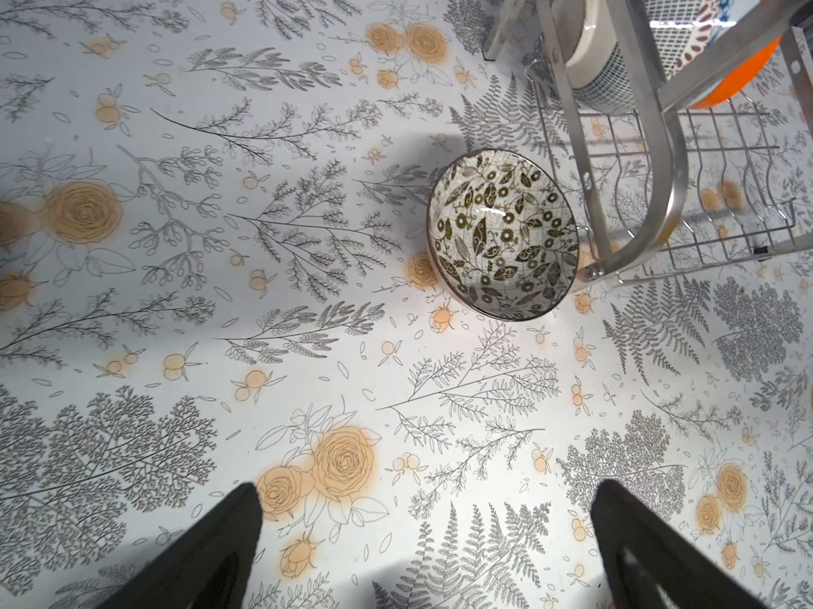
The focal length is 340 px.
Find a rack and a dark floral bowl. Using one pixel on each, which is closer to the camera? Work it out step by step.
Rack: pixel (663, 221), depth ≈ 18.6 cm
Dark floral bowl: pixel (501, 216), depth ≈ 28.7 cm
Comparison: 18.6 < 28.7
Closer to the camera: rack
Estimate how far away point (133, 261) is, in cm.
21.7
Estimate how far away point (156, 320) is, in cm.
21.5
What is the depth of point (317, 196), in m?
0.26
